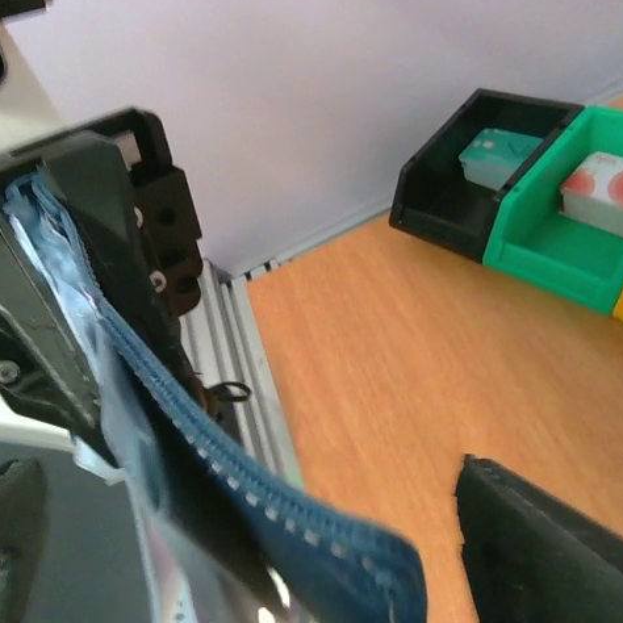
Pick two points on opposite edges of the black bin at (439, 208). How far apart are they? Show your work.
Actual span ≈ 18.7 cm
Edges: (426, 238), (520, 96)
Span in pixels = sqrt((520 - 426)^2 + (238 - 96)^2) = 170 px
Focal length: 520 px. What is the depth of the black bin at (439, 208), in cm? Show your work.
Distance from the camera = focal length * actual span / span in pixels = 520 * 18.7 / 170 = 57.2 cm
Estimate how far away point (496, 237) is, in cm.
49.4
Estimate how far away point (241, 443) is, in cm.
54.7
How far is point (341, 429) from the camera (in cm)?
50.7
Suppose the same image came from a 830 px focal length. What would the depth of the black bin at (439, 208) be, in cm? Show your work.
Distance from the camera = focal length * actual span / span in pixels = 830 * 18.7 / 170 = 91.3 cm
